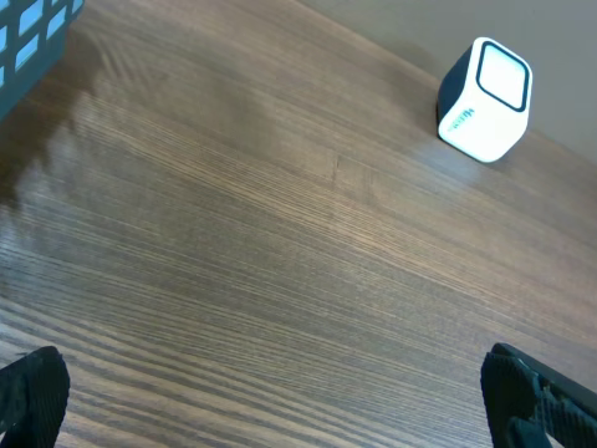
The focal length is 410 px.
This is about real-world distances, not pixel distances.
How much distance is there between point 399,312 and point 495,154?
0.287 meters

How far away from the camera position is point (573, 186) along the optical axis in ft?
1.940

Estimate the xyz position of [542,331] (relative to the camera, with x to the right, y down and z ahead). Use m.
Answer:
(0.213, 0.094, 0.362)

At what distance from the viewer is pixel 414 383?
10.53 inches

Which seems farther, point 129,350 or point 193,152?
point 193,152

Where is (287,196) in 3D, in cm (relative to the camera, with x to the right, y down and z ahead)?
(-0.9, -2.2, 31.3)

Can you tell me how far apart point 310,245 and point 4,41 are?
210 millimetres

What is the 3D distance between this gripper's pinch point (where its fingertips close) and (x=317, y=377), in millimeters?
154

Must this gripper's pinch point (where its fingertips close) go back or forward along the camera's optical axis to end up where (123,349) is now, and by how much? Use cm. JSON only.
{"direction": "forward", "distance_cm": 10.2}

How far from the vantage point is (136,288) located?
0.218 meters

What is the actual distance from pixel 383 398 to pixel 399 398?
12 millimetres

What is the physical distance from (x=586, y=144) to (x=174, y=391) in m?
0.728

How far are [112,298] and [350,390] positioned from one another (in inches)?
5.77

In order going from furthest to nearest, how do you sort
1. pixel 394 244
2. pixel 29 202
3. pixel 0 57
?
pixel 394 244, pixel 29 202, pixel 0 57

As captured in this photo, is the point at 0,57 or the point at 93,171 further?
the point at 93,171

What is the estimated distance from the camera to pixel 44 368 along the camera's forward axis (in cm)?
8.1

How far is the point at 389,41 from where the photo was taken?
57.5cm

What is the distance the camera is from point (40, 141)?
0.242 m

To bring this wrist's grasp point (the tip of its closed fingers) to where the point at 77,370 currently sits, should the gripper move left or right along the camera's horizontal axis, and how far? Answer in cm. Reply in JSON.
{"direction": "left", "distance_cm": 9.7}

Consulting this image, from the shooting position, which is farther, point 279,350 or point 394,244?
point 394,244

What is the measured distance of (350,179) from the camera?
0.361m

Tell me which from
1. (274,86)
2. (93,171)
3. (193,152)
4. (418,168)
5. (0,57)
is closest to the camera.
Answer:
(0,57)

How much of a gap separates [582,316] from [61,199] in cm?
46.2

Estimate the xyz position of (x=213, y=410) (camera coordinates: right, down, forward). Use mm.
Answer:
(-43, 94, 201)

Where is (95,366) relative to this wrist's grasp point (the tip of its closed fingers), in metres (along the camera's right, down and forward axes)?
(-0.091, 0.034, 0.092)

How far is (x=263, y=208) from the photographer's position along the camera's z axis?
0.294m

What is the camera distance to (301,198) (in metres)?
0.319
